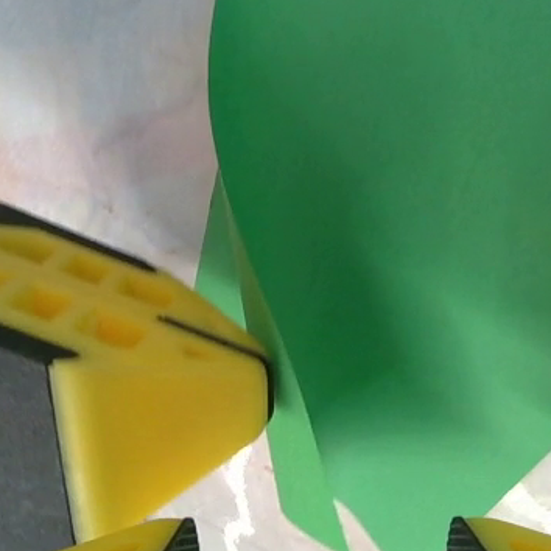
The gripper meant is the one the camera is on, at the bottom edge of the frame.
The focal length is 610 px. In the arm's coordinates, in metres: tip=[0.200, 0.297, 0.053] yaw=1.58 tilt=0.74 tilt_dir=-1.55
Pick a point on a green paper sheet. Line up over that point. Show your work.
Green paper sheet: at (501, 153)
Where the gripper would land: (475, 415)
Error right in the picture ≈ 0.000 m
Error up in the picture ≈ 0.052 m
Picture right, in the arm's axes = (cos(yaw), sin(yaw)) = (cos(1.58), sin(1.58)) = (-0.009, 1.000)
Picture up, in the arm's axes = (-sin(yaw), cos(yaw)) = (-1.000, -0.009)
Move = error right * picture right + error up * picture up = 0.000 * (-0.009, 1.000) + 0.052 * (-1.000, -0.009) = (-0.052, 0.000) m
New position = tip + move = (0.200, 0.297) + (-0.052, 0.000) = (0.148, 0.297) m
Distance to move = sqrt((-0.052)^2 + 0.000^2) = 0.052 m
Already lined up (within 0.02 m)? 0.052 >= 0.02, so no
